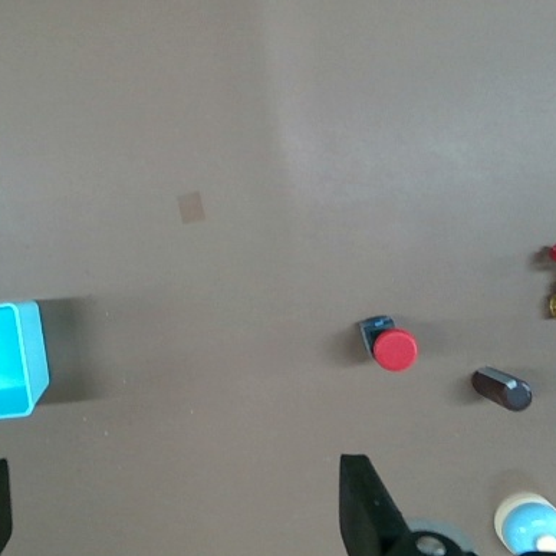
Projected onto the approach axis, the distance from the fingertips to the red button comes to 0.328 m.
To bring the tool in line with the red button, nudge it right.
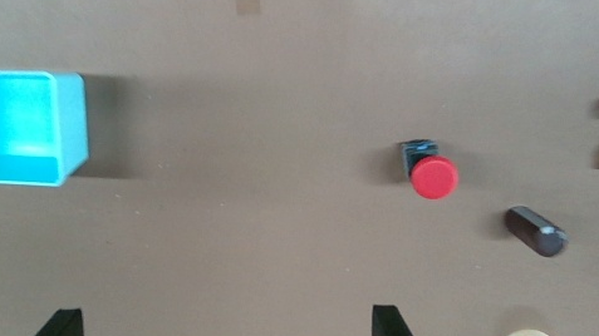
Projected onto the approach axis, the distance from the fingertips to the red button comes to 0.252 m.
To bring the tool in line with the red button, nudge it right.
